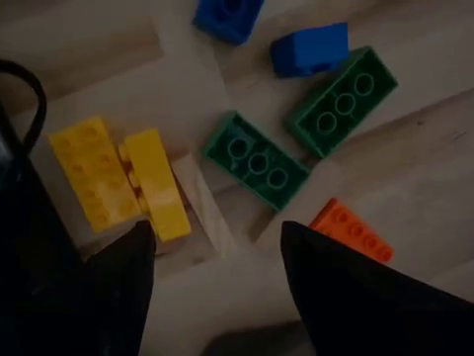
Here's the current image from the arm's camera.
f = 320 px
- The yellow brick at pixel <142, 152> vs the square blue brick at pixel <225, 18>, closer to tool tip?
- the yellow brick
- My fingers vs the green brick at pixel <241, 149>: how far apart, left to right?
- 0.8 inches right
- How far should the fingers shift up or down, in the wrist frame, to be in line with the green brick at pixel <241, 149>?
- 0.3 inches up
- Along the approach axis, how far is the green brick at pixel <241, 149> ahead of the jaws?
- around 3.6 inches
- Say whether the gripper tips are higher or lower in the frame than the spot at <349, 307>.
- higher
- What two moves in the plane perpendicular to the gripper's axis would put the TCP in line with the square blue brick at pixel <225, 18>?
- 0.3 inches right, then 3.1 inches up
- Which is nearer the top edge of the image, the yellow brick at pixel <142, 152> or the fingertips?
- the yellow brick at pixel <142, 152>
